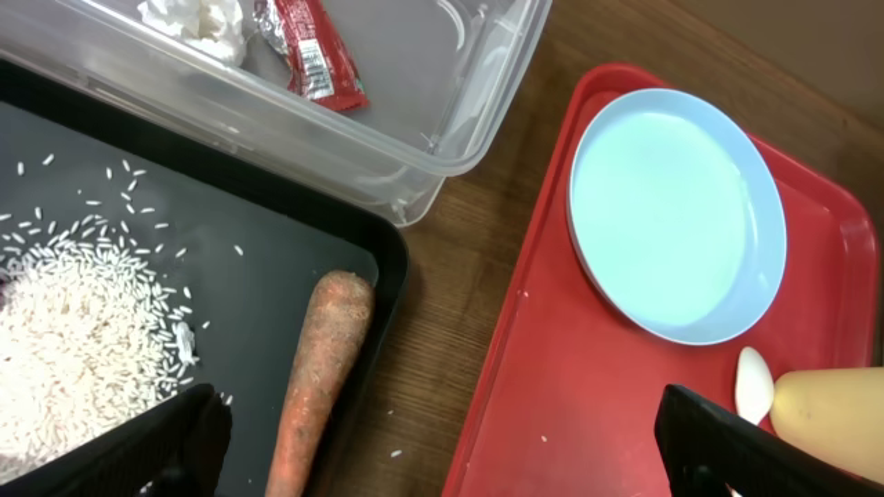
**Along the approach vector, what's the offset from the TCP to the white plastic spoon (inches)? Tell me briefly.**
About 7.0 inches along the axis.

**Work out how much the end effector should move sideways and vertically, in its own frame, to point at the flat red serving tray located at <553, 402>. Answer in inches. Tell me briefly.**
Move the gripper 2.8 inches right and 5.5 inches down.

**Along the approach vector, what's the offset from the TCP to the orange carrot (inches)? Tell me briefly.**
About 4.1 inches along the axis.

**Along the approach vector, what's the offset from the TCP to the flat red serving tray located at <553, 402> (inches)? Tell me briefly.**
About 5.6 inches along the axis.

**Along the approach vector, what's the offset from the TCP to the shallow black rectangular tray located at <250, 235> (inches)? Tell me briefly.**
About 6.4 inches along the axis.

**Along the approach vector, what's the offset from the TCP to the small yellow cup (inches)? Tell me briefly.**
About 5.5 inches along the axis.

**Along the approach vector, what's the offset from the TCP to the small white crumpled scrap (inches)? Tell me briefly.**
About 8.1 inches along the axis.

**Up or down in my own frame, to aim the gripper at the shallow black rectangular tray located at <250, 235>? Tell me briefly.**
It's down.

